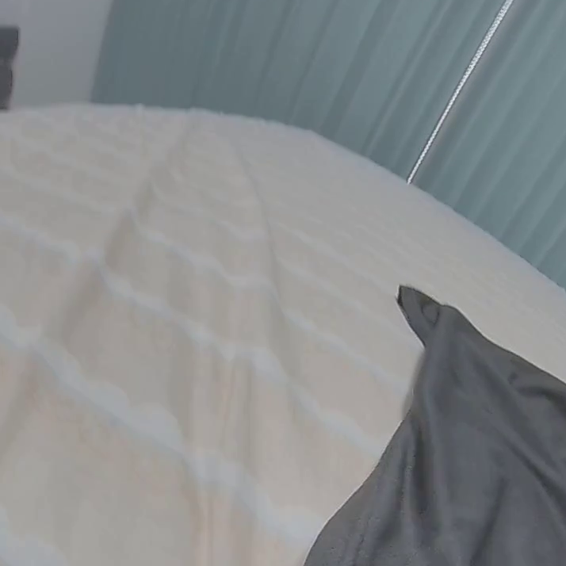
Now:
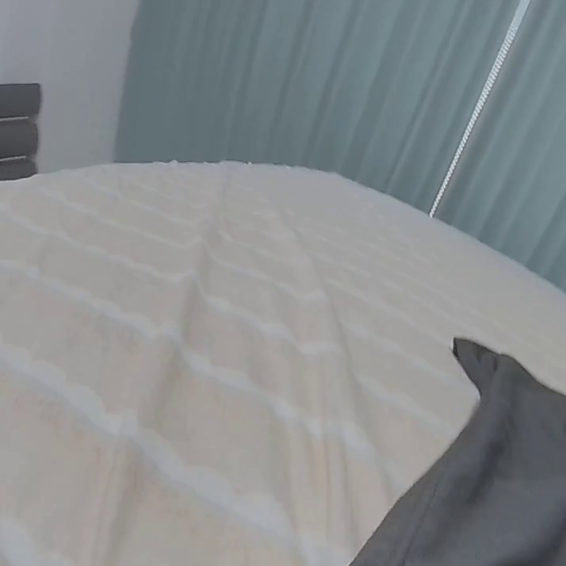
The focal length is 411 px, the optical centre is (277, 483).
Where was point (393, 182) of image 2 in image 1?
[372, 147]
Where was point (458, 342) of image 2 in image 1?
[403, 290]
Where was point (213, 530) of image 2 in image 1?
[103, 437]
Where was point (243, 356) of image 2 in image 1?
[167, 283]
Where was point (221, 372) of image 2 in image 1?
[140, 295]
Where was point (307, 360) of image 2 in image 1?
[234, 290]
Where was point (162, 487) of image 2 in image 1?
[59, 395]
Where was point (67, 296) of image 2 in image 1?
[1, 224]
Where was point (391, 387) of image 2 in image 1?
[319, 322]
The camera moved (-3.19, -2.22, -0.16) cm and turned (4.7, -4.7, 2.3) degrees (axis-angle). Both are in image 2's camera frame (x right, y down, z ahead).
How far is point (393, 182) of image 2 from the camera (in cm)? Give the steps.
Same point in image 1: (372, 147)
Lens distortion: too large to triangulate
Depth by eye ≈ 133.0 cm
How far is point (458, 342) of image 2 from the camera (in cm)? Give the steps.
Same point in image 1: (403, 290)
Lens distortion: too large to triangulate
Depth by eye ≈ 35.9 cm
